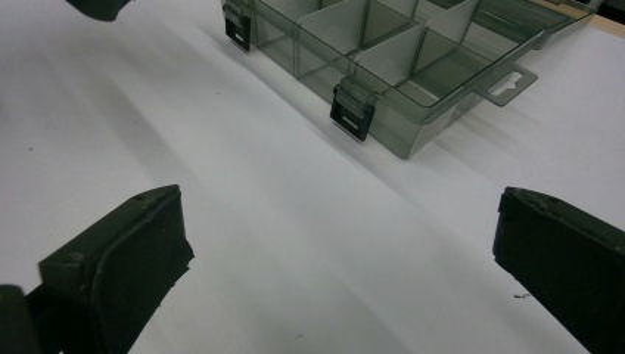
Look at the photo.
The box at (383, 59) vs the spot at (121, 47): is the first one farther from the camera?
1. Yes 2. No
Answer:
2
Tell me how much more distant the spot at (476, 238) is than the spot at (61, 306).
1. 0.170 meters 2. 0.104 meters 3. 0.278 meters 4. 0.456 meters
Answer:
2
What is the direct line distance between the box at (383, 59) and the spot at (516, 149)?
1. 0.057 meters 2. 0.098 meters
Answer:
2
